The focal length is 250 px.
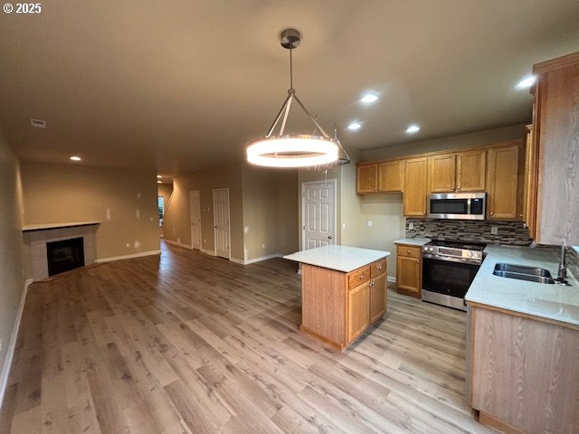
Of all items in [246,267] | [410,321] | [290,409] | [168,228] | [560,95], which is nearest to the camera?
[560,95]

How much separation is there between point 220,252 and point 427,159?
569 centimetres

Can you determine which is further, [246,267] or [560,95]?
[246,267]

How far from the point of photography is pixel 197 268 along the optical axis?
19.7 ft

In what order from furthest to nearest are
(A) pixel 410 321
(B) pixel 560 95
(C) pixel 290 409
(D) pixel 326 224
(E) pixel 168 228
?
(E) pixel 168 228, (D) pixel 326 224, (A) pixel 410 321, (C) pixel 290 409, (B) pixel 560 95

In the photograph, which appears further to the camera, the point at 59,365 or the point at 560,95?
the point at 59,365

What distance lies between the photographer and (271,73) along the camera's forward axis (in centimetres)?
198

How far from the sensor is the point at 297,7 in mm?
1322

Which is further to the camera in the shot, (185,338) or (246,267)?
(246,267)

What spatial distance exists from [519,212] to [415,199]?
4.20 ft

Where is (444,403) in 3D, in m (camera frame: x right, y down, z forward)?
(1.21, 1.45, 1.91)

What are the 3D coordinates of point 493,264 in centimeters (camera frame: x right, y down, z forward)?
(217, 50, 260)

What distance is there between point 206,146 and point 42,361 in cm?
348

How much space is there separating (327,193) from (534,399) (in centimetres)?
383

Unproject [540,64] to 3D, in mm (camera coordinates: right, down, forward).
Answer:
(1503, -913, 1468)

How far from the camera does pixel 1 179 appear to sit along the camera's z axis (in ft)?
9.27

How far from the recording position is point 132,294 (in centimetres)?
429

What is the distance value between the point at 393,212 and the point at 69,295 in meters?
6.00

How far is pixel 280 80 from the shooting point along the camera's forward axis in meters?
2.08

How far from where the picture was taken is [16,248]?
12.4 feet

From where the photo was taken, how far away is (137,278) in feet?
17.1

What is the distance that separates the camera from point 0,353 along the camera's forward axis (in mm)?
2127

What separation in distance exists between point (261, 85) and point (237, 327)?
9.10ft
